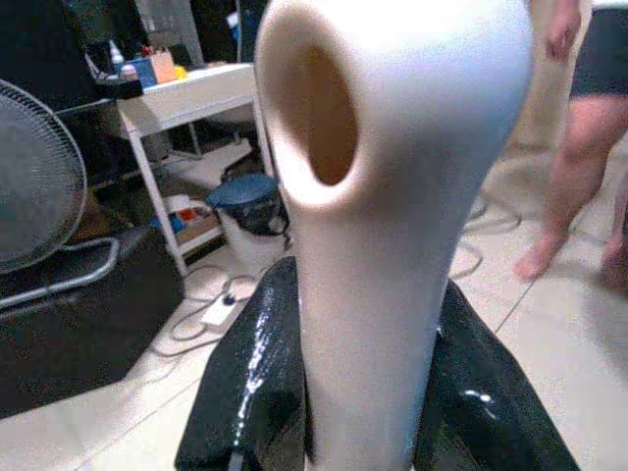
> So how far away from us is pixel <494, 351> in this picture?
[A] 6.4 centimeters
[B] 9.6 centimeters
A
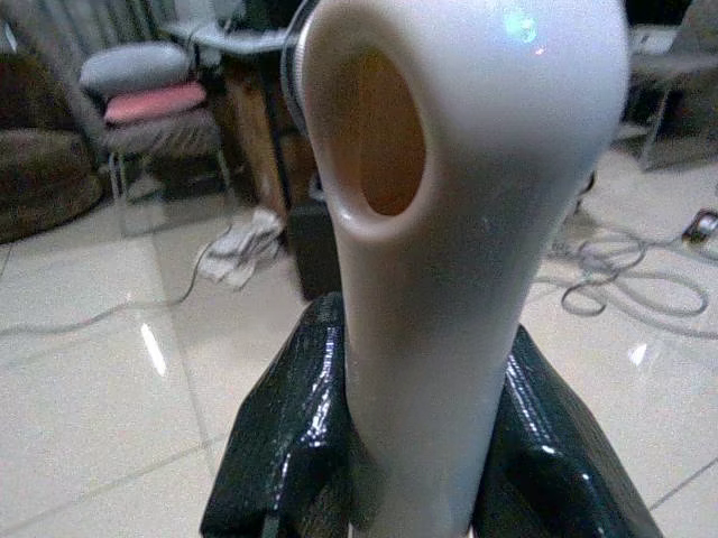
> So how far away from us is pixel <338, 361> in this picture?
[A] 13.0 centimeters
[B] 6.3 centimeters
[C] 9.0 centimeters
B
